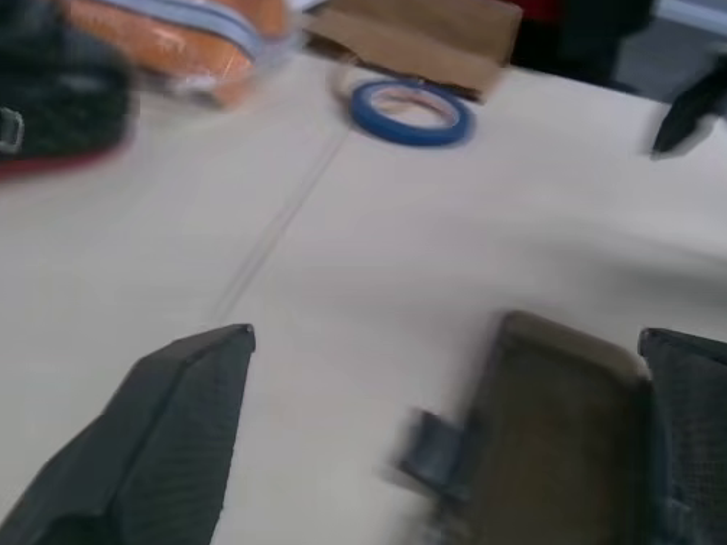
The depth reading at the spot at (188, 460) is 72 mm.
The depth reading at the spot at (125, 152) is 390 mm.
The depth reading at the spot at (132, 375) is 75 mm.
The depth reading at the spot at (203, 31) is 453 mm.
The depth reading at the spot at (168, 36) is 444 mm.
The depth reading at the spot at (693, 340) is 87 mm.
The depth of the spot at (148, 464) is 62 mm.
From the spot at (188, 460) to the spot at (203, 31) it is 446 mm.
